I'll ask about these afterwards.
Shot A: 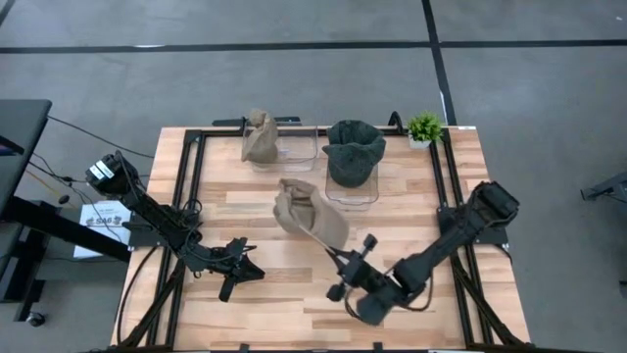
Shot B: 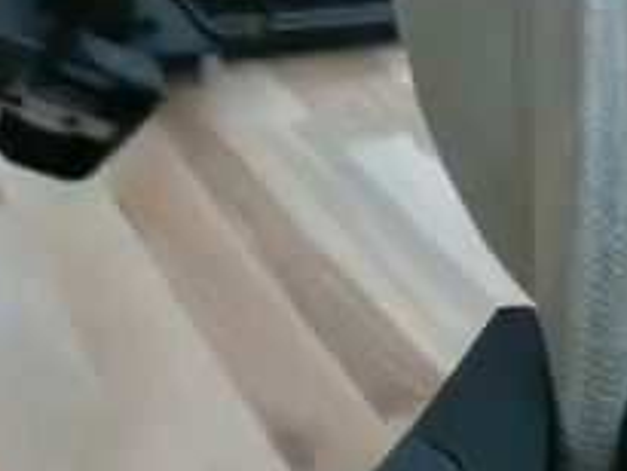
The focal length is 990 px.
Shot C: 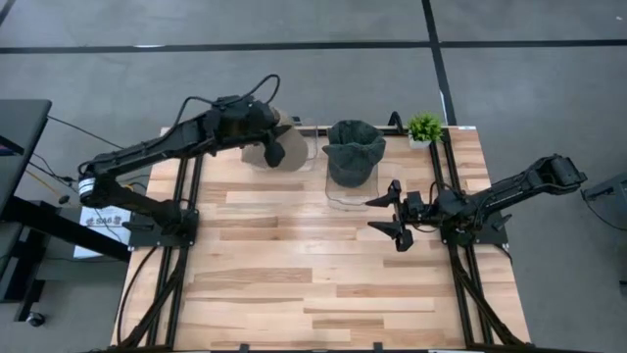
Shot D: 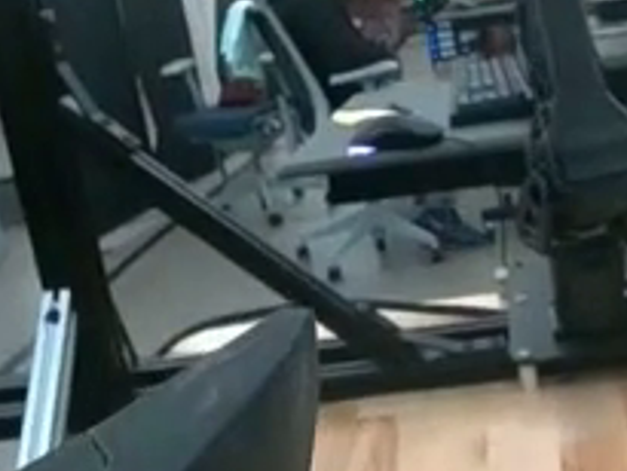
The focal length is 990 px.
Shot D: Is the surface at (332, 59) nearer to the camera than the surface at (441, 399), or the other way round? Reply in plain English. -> The surface at (441, 399) is closer to the camera.
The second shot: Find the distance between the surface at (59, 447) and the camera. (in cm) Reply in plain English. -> Somewhere near 36.0 cm.
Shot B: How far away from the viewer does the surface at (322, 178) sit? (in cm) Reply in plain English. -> Approximately 52.3 cm.
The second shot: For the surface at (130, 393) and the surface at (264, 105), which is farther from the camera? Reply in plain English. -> My answer is the surface at (264, 105).
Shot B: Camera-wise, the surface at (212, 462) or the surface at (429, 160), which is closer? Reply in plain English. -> That's the surface at (212, 462).
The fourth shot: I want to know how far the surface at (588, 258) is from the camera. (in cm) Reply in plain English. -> The camera is 67.0 cm from the surface at (588, 258).
